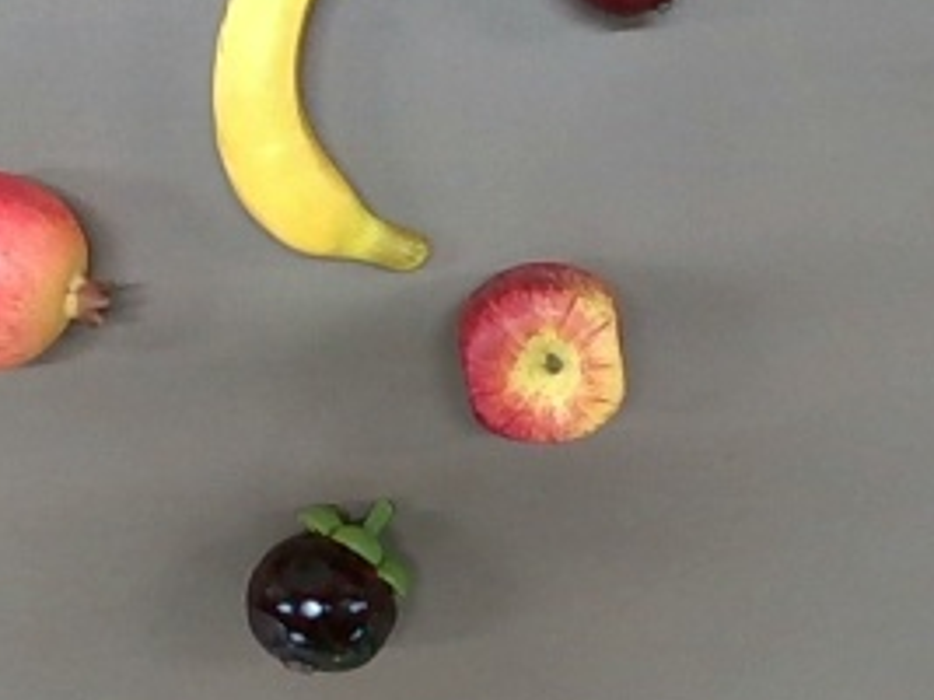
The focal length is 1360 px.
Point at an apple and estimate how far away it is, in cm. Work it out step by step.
Pixel: (536, 327)
Edge pixels: (542, 264), (542, 442)
Apparent size = 442 - 264 = 178 px
Real size ≈ 6.7 cm
Distance from the camera = focal length × real size / apparent size = 1360 × 6.7 / 178 = 51.2 cm
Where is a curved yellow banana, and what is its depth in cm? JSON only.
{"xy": [288, 180], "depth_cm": 53.0}
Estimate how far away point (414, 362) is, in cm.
57.1
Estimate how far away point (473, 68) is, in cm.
54.8
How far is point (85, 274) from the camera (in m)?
0.535
